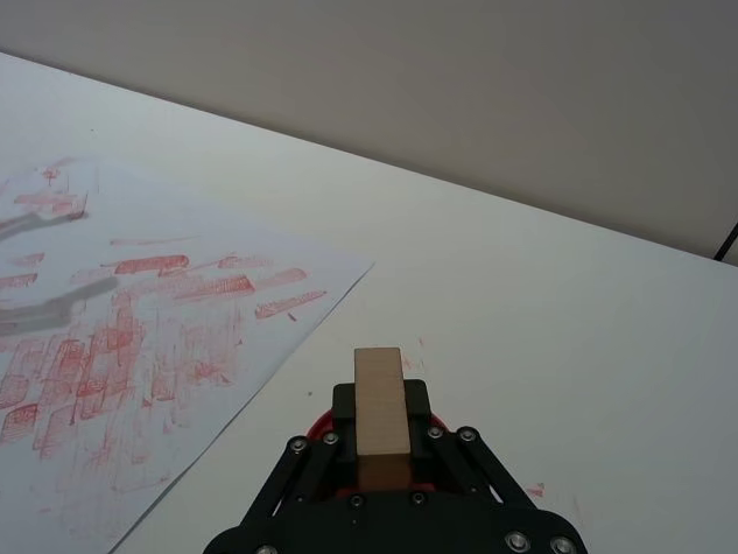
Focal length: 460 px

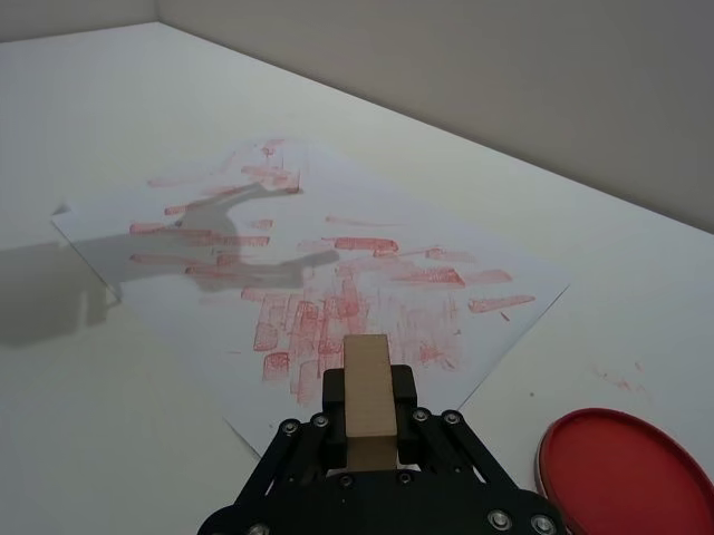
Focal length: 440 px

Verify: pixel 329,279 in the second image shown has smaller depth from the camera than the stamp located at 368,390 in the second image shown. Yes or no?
no
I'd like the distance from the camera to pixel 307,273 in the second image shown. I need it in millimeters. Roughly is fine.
The camera sees pixel 307,273 in the second image shown at a depth of 263 mm.
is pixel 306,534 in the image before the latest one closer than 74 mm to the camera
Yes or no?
no
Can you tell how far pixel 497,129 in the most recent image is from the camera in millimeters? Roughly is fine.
Looking through the camera, pixel 497,129 in the most recent image is about 391 mm away.
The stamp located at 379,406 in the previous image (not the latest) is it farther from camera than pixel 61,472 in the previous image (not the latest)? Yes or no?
no
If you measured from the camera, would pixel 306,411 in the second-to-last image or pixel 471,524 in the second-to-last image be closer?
Checking pixel 306,411 in the second-to-last image against pixel 471,524 in the second-to-last image, the one with less depth is pixel 471,524 in the second-to-last image.
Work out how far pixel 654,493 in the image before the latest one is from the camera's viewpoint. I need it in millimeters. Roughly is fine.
Pixel 654,493 in the image before the latest one appears at a camera distance of 179 mm.
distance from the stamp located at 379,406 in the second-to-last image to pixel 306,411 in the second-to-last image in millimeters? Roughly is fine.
Measured point to point, the stamp located at 379,406 in the second-to-last image and pixel 306,411 in the second-to-last image are 63 mm apart.
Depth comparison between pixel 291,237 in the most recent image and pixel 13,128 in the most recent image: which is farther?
Comparing pixel 13,128 in the most recent image and pixel 291,237 in the most recent image, the more distant object is pixel 13,128 in the most recent image.
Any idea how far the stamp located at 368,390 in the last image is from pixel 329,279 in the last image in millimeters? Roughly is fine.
The stamp located at 368,390 in the last image and pixel 329,279 in the last image are 117 mm apart.
